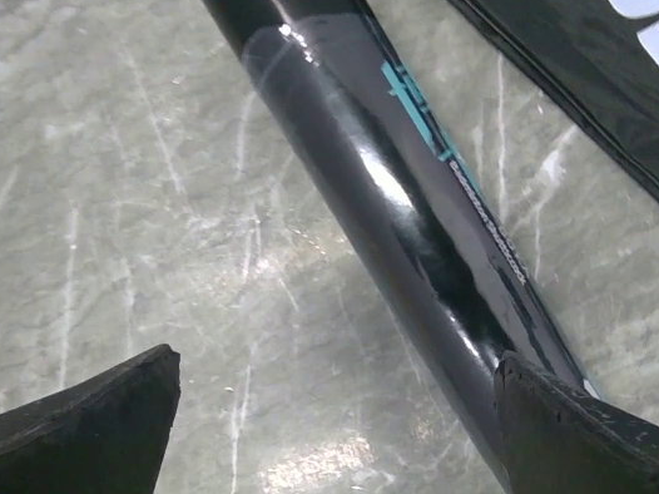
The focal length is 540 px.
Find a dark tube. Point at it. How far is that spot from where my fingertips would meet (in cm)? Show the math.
Where the fingertips would meet: at (336, 360), depth ≈ 14.9 cm
Dark tube: at (327, 73), depth ≈ 23.2 cm
Ahead = object depth - fingertip depth = 23.2 - 14.9 = 8.3 cm
Right of the fingertips ≈ -0.7 cm
Down from the fingertips ≈ -11.3 cm
Distance = √(ahead² + right² + down²) = √(8.3² + (-0.7)² + (-11.3)²) = 14.0 cm
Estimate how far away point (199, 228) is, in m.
0.301
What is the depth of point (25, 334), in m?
0.308
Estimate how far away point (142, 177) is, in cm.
29.9
